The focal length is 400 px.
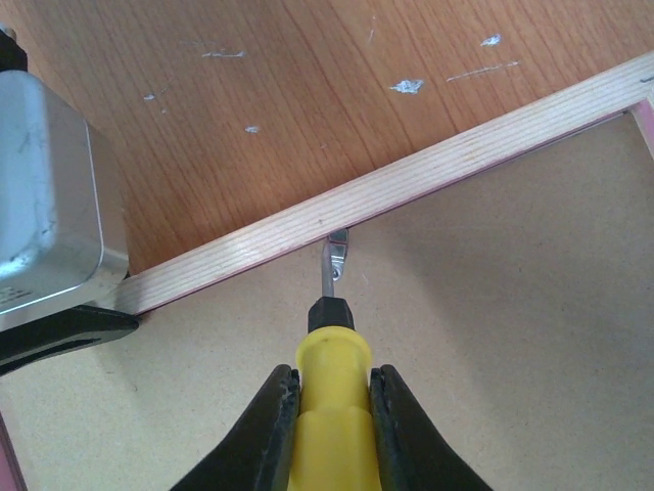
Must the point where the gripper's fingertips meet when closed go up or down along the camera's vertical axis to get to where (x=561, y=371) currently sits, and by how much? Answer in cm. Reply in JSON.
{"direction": "down", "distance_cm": 1.9}

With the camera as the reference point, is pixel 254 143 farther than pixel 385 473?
Yes

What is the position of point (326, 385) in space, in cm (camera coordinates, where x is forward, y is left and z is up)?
(7.9, 0.0, -2.8)

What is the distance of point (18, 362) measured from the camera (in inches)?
5.28

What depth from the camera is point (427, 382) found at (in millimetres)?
168

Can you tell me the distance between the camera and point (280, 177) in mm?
179

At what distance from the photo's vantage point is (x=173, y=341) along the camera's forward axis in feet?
0.607

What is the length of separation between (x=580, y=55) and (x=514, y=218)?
0.071 m

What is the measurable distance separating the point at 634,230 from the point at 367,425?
0.150 m

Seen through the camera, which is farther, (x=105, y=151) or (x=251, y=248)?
(x=251, y=248)

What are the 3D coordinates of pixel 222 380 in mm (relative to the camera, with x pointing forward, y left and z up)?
(181, 48, -62)

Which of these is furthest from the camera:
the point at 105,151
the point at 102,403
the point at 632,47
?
the point at 102,403

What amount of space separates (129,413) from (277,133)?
0.490ft

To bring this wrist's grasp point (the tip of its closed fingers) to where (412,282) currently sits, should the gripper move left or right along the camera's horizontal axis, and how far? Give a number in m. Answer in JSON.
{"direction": "right", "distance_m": 0.035}

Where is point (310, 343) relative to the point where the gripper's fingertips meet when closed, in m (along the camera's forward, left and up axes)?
(0.003, 0.006, 0.008)

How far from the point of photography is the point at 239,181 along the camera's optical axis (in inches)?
7.18

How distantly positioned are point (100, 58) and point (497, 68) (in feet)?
0.603

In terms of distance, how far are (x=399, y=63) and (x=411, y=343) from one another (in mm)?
119

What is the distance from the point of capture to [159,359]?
0.186 meters

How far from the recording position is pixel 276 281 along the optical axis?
0.177 metres

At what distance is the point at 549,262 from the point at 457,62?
91mm

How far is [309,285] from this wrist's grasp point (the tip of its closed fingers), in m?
0.081

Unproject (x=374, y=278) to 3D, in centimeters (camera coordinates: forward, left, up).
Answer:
(17.1, -2.0, -1.5)

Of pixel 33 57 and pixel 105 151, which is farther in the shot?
pixel 33 57

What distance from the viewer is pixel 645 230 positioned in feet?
0.508

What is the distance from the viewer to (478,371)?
0.165 meters

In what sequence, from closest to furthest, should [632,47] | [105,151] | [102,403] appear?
[105,151] < [632,47] < [102,403]
